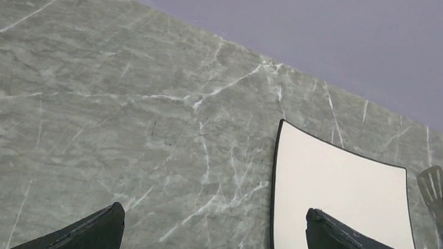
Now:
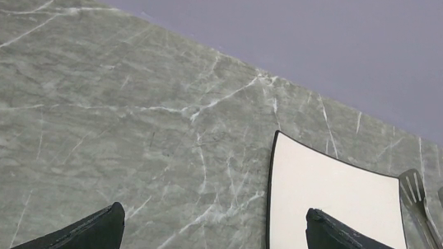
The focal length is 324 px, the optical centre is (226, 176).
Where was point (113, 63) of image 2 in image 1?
[113, 50]
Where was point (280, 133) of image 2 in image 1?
[285, 122]
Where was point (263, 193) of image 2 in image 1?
[267, 183]
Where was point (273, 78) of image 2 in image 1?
[278, 66]
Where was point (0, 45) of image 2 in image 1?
out of view
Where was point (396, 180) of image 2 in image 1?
[403, 171]
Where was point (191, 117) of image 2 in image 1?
[193, 105]
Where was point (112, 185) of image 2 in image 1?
[113, 176]
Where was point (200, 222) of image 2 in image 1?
[203, 212]
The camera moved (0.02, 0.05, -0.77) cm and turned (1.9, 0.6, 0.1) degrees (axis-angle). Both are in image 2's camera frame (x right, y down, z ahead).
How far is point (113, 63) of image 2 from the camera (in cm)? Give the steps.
Same point in image 1: (113, 50)
Lens distortion: small
Without the rotation = (113, 50) rotated by (-1.9, -0.6, -0.1) degrees = (110, 62)
Disparity in x = 110 - 113 = -3 px, too small to triangulate
Estimated depth ≈ 40.8 cm
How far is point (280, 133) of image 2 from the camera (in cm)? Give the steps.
Same point in image 1: (285, 122)
Lens distortion: small
Without the rotation = (285, 122) rotated by (-1.9, -0.6, -0.1) degrees = (281, 133)
Disparity in x = 281 - 280 = 1 px, too small to triangulate
Estimated depth ≈ 43.0 cm
